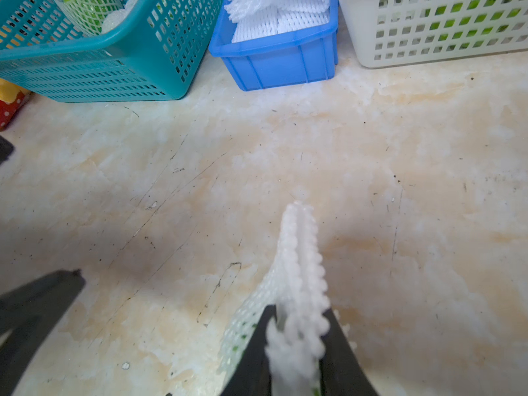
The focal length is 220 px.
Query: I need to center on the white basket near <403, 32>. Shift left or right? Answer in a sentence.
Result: The white basket near <403, 32> is positioned to the gripper's right.
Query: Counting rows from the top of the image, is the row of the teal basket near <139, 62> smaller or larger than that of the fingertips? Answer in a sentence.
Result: The row number is smaller for the teal basket near <139, 62>.
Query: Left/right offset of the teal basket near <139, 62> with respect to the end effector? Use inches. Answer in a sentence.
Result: Lining my fingers up with the teal basket near <139, 62> takes a sideways move of 6.6 in to the left.
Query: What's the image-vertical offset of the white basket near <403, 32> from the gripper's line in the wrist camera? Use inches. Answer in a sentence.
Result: Aligning the fingers with the white basket near <403, 32>, as seen in the wrist camera, takes a vertical move of 4.7 in up.
